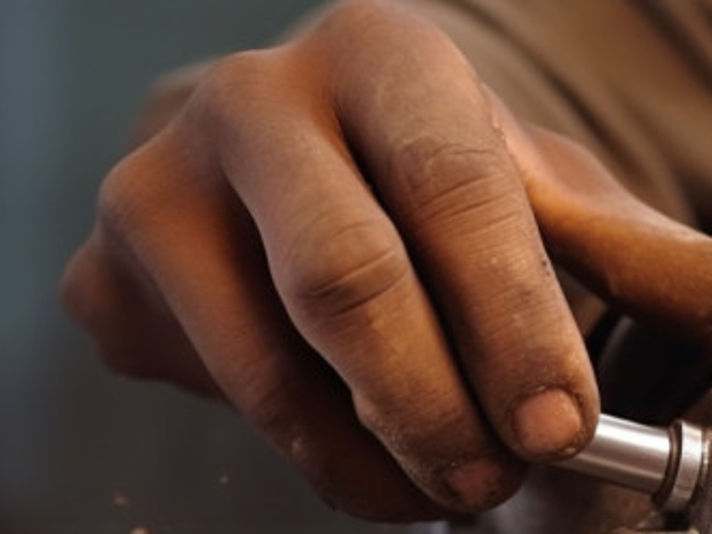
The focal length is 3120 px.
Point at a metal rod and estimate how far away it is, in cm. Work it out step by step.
Pixel: (644, 457)
Opposite edges: (558, 462), (702, 468)
Apparent size = sqrt((702 - 558)^2 + (468 - 462)^2) = 144 px
Physical size: about 2.4 cm
Depth = focal length * physical size / apparent size = 3120 * 2.4 / 144 = 52.0 cm
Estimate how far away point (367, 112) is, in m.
0.55
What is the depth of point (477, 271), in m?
0.53
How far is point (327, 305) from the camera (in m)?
0.53
